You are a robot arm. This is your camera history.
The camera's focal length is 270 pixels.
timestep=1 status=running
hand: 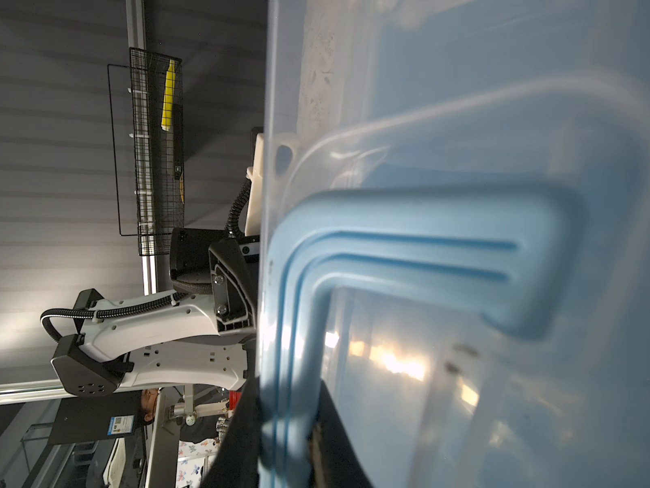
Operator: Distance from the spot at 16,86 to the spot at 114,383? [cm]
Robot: about 63.6 cm
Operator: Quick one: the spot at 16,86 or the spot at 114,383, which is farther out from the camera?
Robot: the spot at 16,86
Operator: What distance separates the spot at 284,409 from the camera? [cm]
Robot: about 7.2 cm
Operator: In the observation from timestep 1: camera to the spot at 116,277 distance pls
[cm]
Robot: about 66.1 cm
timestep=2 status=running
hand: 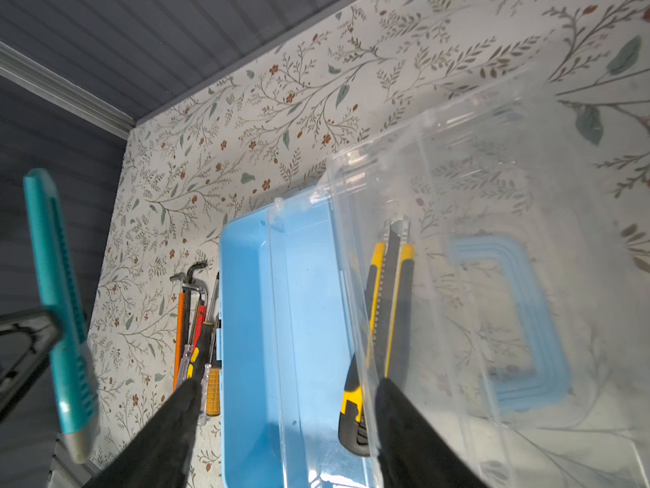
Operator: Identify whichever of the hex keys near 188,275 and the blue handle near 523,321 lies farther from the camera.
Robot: the hex keys
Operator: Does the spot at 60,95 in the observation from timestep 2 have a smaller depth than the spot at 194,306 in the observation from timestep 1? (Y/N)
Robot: N
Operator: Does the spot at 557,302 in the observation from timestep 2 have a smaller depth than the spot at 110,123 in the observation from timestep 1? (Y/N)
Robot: Y
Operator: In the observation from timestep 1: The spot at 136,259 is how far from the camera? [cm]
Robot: about 66.6 cm
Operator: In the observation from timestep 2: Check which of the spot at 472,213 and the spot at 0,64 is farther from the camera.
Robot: the spot at 0,64
